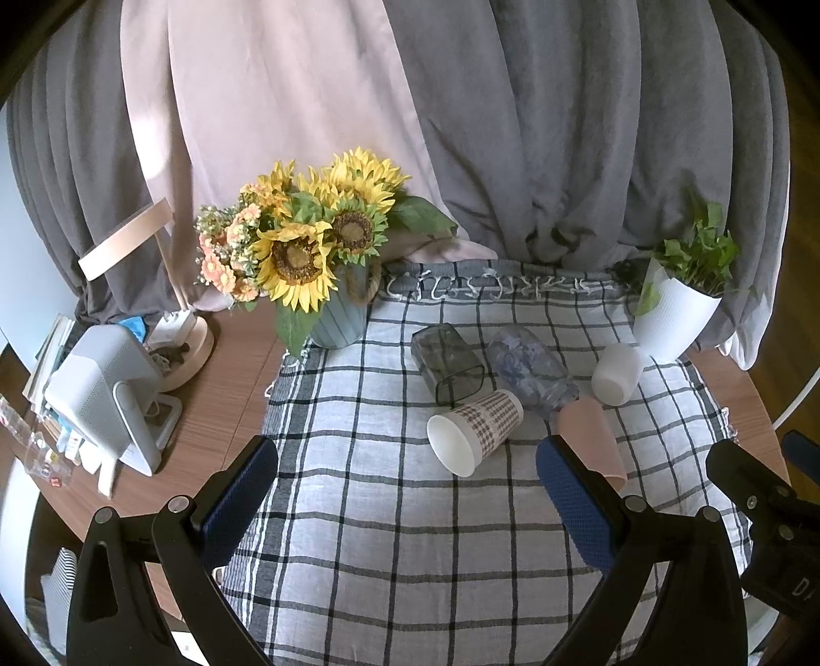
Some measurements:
Query: If the sunflower vase at (337, 318) and the pink cup at (589, 431) were both pushed leftward across the camera's view, which of the pink cup at (589, 431) or the sunflower vase at (337, 318) would be in the lead? Return JSON.
Result: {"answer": "the sunflower vase"}
Query: Slicing the image top to bottom at a point between the white cup at (616, 367) and the checked paper cup at (474, 428), would the checked paper cup at (474, 428) be in the left or right half? Return JSON.
Result: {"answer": "left"}
Query: If the robot pushed the checked paper cup at (474, 428) sideways toward the white cup at (616, 367), would it push to the right or left, as seen by the camera? Return JSON.
Result: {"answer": "right"}
Query: With the camera turned upside down around its lens axis, which side of the pink cup at (589, 431) would the sunflower vase at (337, 318) be on, right or left? Return JSON.
Result: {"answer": "right"}
